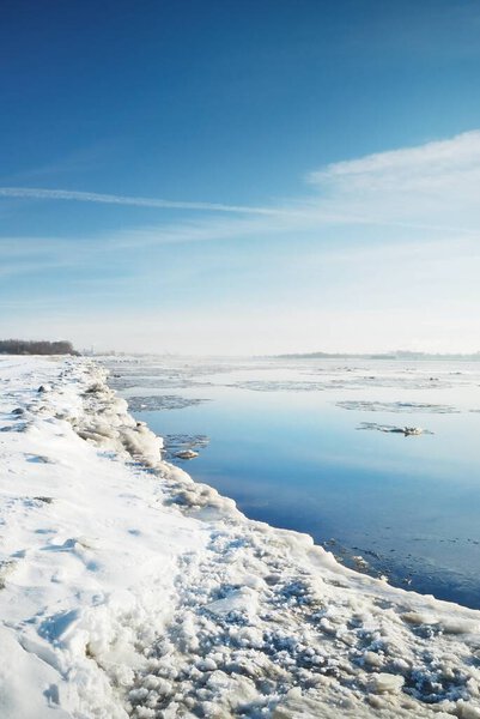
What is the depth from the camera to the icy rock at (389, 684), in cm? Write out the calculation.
Opposite edges: (369, 682), (404, 684)
Real size across the line of sight ≈ 29.0 cm
Size in pixels = sqrt((404 - 369)^2 + (684 - 682)^2) = 35 px
Focal length ≈ 490 px
Depth = focal length * real size / size in pixels = 490 * 29.0 / 35 = 406.0 cm
